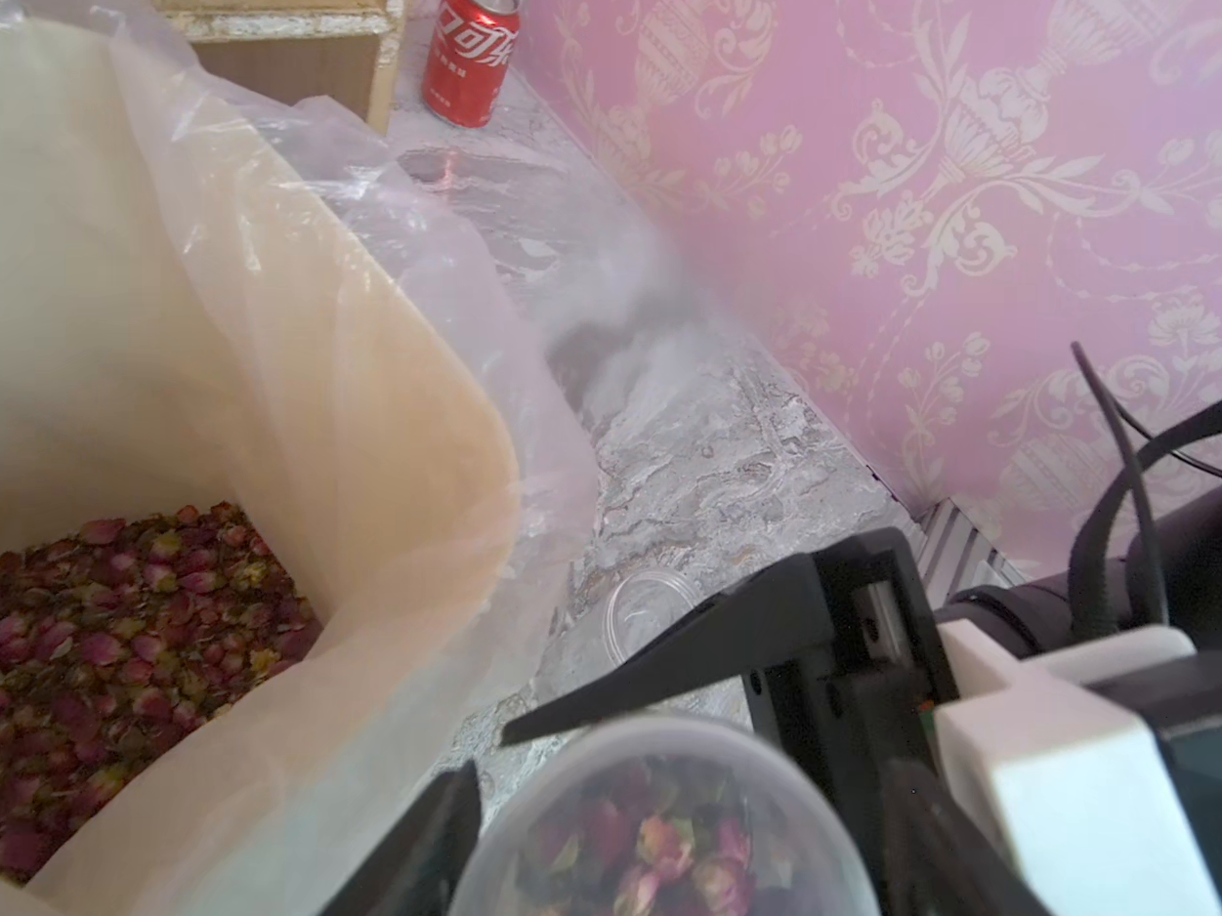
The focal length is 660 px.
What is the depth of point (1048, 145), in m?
0.536
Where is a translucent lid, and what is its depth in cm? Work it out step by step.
Pixel: (662, 888)
Edge pixels: (467, 867), (863, 867)
Size in the image = 863 − 467 = 396 px
True size ≈ 5.0 cm
Distance from the camera = focal length × true size ÷ size in the image = 660 × 5.0 ÷ 396 = 8.3 cm
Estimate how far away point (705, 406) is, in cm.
61.7
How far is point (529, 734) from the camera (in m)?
0.149
